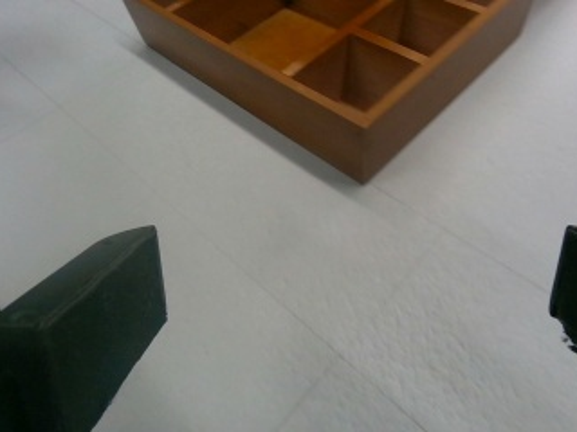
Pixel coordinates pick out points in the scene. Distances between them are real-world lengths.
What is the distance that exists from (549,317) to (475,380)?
5.0cm

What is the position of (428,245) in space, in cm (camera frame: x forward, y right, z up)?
(21.3, 7.8, -1.7)

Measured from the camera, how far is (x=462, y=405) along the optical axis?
0.554 ft

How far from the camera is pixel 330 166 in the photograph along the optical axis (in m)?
0.255

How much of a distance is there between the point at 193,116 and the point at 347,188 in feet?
0.450

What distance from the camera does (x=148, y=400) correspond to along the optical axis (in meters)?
0.197

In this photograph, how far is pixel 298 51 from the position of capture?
324 millimetres

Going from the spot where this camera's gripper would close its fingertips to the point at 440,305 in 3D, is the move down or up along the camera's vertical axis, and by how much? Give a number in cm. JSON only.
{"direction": "down", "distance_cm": 3.9}

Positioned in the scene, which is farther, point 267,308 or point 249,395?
point 267,308

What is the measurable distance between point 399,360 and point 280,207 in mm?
112

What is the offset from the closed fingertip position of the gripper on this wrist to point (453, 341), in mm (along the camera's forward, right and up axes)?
(73, 62, -54)

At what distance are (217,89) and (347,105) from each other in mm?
104

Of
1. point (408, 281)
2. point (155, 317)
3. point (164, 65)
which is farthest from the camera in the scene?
point (164, 65)

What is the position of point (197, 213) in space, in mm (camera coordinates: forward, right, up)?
(253, -57, 2)

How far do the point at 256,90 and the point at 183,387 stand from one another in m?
0.182

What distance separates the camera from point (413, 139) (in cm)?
25.5

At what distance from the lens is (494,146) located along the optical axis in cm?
24.2

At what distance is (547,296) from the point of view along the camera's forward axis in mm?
187

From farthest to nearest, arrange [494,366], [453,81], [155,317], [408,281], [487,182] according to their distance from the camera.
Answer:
[453,81]
[487,182]
[408,281]
[494,366]
[155,317]

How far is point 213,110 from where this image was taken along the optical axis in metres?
0.303

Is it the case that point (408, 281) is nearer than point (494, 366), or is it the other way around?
point (494, 366)

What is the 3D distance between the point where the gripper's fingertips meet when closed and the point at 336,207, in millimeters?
126

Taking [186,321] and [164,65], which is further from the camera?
[164,65]

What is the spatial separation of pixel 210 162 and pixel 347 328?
5.81 inches

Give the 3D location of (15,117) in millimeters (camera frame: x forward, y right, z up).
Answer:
(336, -221, 80)

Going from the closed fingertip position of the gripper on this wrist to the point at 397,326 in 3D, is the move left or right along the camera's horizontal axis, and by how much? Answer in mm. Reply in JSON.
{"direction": "right", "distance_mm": 37}

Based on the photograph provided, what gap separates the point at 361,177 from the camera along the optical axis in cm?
23.7
